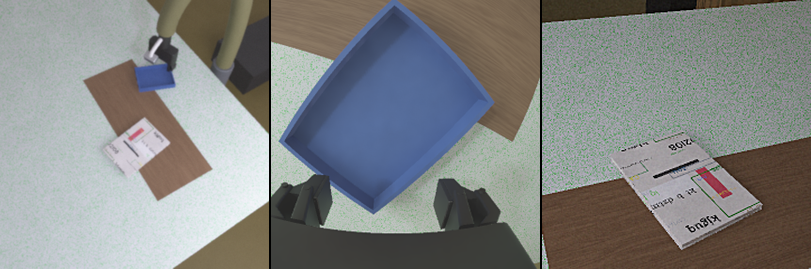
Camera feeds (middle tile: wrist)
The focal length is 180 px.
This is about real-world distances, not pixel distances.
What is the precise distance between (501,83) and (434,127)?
3.20 inches

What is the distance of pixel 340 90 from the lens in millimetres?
137

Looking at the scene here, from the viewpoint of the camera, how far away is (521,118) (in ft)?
0.54

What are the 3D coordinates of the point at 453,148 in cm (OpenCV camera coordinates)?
(4.7, 1.4, 16.9)

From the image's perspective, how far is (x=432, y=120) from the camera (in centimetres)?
15.3

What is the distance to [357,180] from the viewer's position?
166 millimetres

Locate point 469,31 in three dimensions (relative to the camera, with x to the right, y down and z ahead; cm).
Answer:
(5.9, -9.0, 13.3)

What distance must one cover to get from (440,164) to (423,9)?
14.3 cm

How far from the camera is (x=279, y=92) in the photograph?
0.13 metres

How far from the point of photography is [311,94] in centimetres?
11.9

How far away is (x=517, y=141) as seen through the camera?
17.6 centimetres

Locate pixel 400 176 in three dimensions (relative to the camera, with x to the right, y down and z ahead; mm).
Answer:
(-5, 40, 168)

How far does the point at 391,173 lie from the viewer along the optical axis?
6.55 inches

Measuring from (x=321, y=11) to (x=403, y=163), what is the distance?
156 mm

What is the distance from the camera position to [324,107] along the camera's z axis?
14.0 cm
